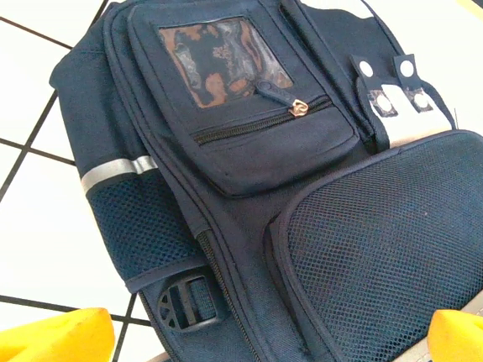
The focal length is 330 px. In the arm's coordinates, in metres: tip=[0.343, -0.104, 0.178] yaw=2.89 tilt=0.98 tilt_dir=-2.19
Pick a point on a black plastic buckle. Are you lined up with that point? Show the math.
Black plastic buckle: pixel (189, 304)
Spot straight below the gripper: (165, 340)
Error right in the picture ≈ 0.008 m
Error up in the picture ≈ 0.021 m
Picture right, in the arm's axes = (cos(yaw), sin(yaw)) = (cos(2.89), sin(2.89)) = (-0.969, 0.249)
Picture up, in the arm's axes = (-sin(yaw), cos(yaw)) = (-0.249, -0.969)
Move = error right * picture right + error up * picture up = 0.008 * (-0.969, 0.249) + 0.021 * (-0.249, -0.969) = (-0.013, -0.018) m
Goal = tip + move = (0.343, -0.104) + (-0.013, -0.018) = (0.330, -0.122) m
Distance to move = sqrt((-0.013)^2 + (-0.018)^2) = 0.022 m
Lined up (within 0.02 m)? 0.022 >= 0.02, so no
